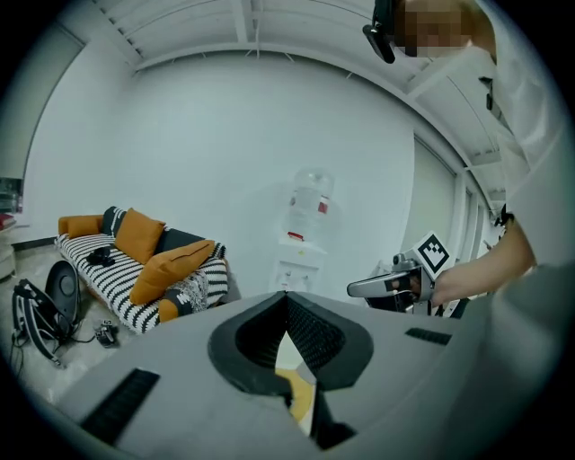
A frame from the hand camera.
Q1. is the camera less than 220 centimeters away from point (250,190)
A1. Yes

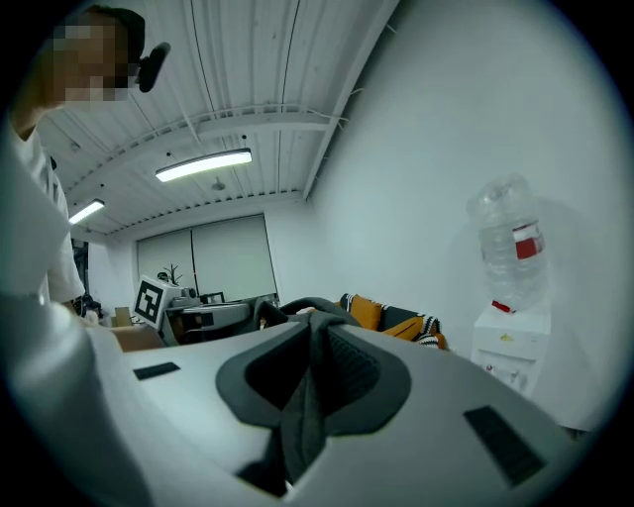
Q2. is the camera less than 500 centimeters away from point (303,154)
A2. Yes

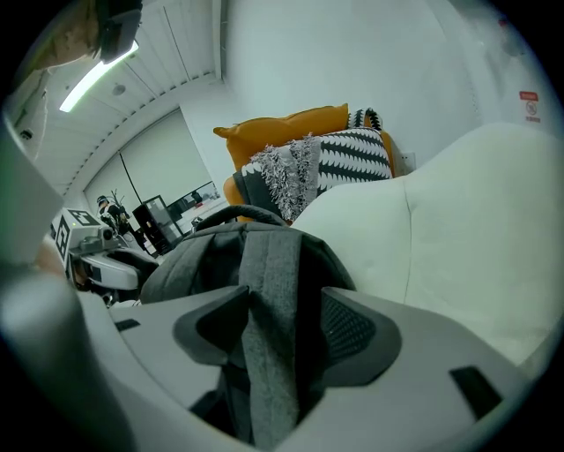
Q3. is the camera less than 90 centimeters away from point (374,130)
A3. Yes

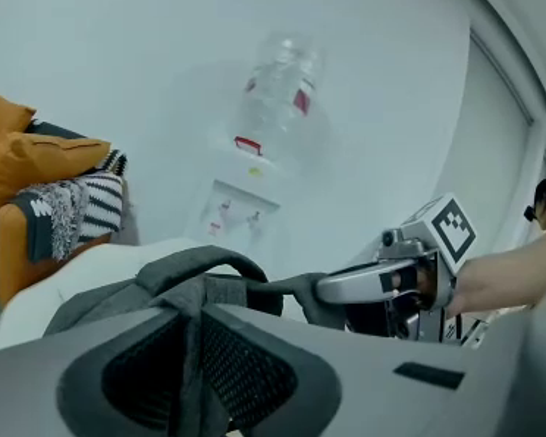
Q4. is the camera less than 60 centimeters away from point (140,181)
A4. No

